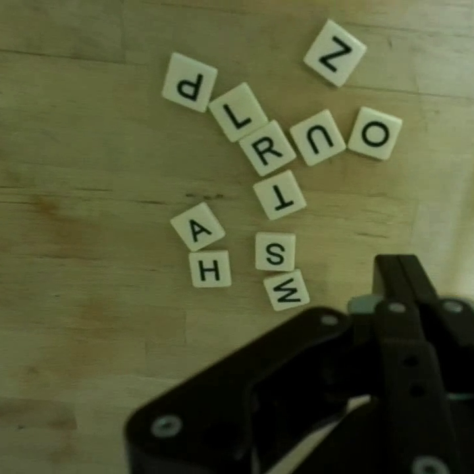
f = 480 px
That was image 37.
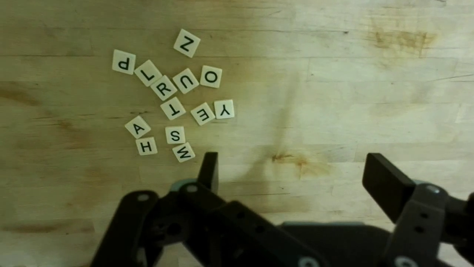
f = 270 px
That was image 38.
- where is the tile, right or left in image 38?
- Left.
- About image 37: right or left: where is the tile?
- Right.
